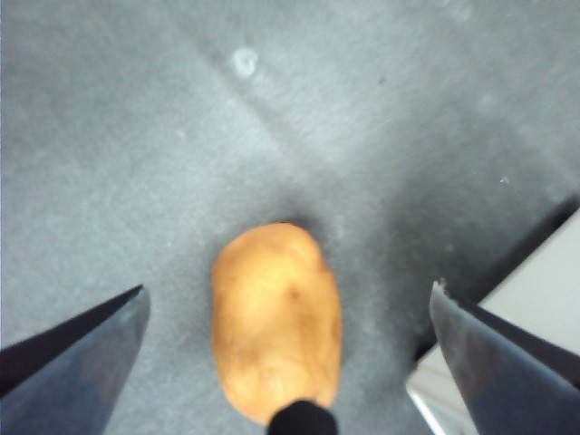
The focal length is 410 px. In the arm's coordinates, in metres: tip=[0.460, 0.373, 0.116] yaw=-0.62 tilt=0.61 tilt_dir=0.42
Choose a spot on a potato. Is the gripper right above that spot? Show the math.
Potato: pixel (276, 331)
Spot straight below the gripper: (265, 290)
Gap right in the picture ~ 0.004 m
Gap up in the picture ~ -0.016 m
Picture right, in the arm's axes = (cos(yaw), sin(yaw)) = (cos(-0.62), sin(-0.62)) = (0.814, -0.581)
Picture up, in the arm's axes = (-sin(yaw), cos(yaw)) = (0.581, 0.814)
Move = gap right * picture right + gap up * picture up = 0.004 * (0.814, -0.581) + (-0.016) * (0.581, 0.814) = (-0.006, -0.015) m
Target = tip + move = (0.460, 0.373) + (-0.006, -0.015) = (0.454, 0.358) m
Length of the move = sqrt((-0.006)**2 + (-0.015)**2) = 0.016 m
Lined up (within 0.02 m)? 0.016 < 0.02, so yes
